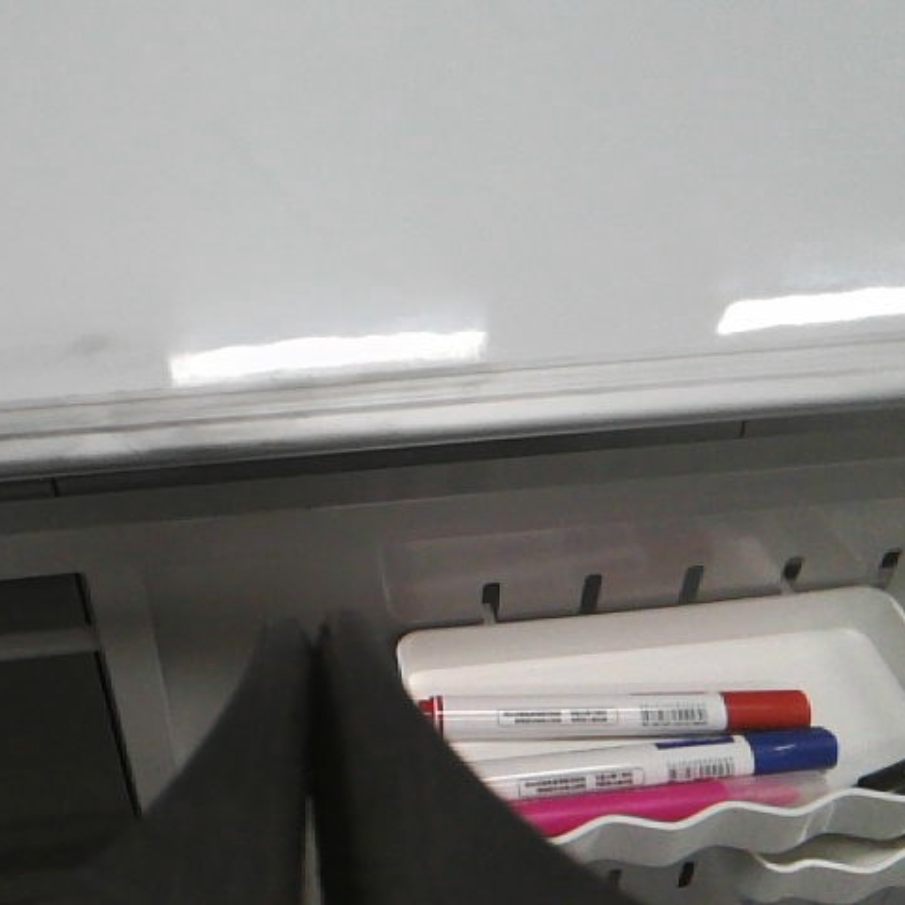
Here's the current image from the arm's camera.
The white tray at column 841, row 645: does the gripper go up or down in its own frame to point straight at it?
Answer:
In gripper coordinates, pointing straight at the white tray at column 841, row 645 requires the gripper to move down.
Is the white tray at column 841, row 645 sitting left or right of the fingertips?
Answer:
Aligning the TCP with the white tray at column 841, row 645 requires a shift to the right.
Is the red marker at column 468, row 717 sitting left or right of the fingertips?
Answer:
Aligning the TCP with the red marker at column 468, row 717 requires a shift to the right.
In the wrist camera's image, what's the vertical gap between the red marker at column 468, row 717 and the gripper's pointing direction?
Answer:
In the gripper's frame, the red marker at column 468, row 717 sits relative to its pointing line, up or down, at 6.1 inches down.
